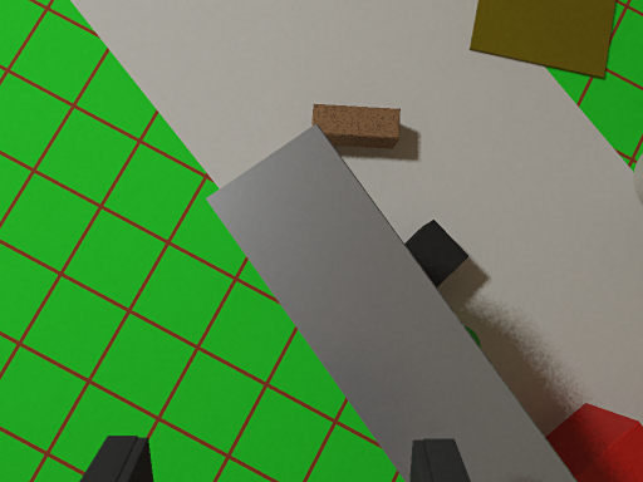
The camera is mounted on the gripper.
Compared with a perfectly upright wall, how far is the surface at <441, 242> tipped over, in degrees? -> 90
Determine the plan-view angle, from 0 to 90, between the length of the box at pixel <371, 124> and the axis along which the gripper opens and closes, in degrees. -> 2
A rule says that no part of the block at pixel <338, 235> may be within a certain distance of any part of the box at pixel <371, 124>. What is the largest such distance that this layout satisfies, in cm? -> 4.1
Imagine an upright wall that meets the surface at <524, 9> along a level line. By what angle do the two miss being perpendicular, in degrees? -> 0
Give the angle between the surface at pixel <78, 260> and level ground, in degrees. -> 0
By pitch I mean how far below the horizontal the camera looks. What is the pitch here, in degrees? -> 83
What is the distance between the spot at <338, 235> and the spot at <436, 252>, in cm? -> 15.5
